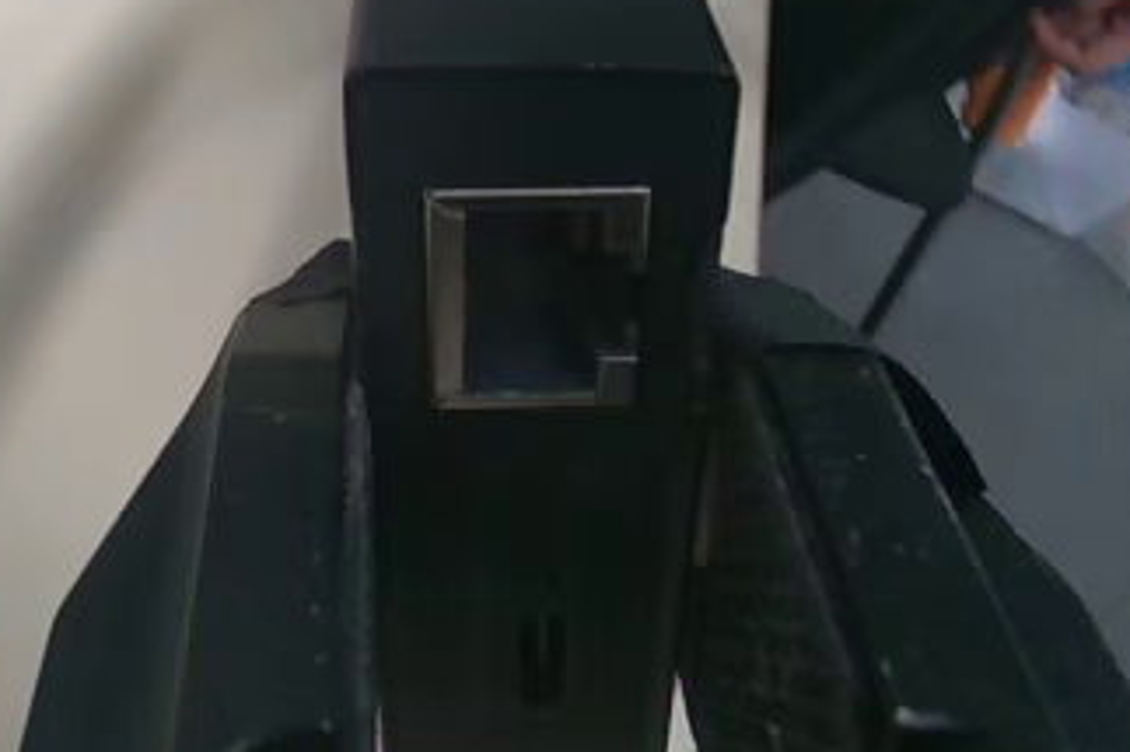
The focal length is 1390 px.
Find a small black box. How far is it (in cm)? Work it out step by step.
Pixel: (544, 96)
Endpoints: (358, 299), (704, 299)
Span in pixels = 704 − 358 = 346 px
True span ≈ 1.9 cm
Depth = focal length × true span ÷ span in pixels = 1390 × 1.9 ÷ 346 = 7.6 cm
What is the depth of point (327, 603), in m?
0.062
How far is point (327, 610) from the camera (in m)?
0.062
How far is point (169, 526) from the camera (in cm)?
6.9
